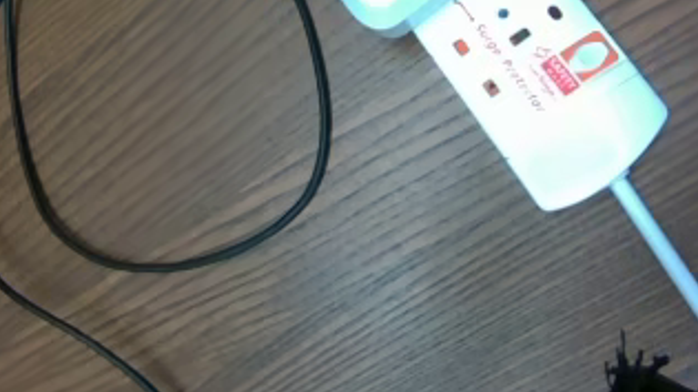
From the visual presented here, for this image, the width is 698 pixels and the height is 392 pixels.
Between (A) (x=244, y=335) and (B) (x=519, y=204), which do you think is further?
(A) (x=244, y=335)

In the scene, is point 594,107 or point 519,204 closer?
point 594,107

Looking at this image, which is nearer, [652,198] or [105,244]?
[652,198]

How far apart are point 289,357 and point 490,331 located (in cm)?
10.0

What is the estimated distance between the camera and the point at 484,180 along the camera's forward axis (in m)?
0.35

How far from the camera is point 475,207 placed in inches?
13.76

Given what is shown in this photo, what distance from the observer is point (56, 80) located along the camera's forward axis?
15.72 inches

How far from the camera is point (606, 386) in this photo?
0.34 metres

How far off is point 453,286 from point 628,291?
75 mm

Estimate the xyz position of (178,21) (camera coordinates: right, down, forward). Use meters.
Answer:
(-0.094, -0.096, 0.381)

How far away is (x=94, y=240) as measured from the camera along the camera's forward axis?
0.40 meters

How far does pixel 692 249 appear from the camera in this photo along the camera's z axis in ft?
1.08

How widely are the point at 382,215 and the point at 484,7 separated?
109 mm

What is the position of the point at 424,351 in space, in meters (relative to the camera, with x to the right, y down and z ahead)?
(0.034, 0.073, 0.357)

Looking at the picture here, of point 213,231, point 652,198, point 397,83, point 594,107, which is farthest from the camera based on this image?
point 213,231

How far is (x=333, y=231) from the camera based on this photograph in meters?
0.36

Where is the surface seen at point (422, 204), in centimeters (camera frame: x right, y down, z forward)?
(3.4, 0.4, 35.5)

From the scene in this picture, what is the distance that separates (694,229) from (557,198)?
0.204ft

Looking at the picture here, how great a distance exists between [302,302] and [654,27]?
207 millimetres

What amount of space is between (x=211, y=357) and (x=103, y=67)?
172 mm

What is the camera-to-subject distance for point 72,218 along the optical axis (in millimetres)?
399

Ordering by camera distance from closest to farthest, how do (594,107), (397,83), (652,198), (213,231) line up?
(594,107) < (652,198) < (397,83) < (213,231)

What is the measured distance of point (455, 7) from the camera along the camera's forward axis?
0.32m
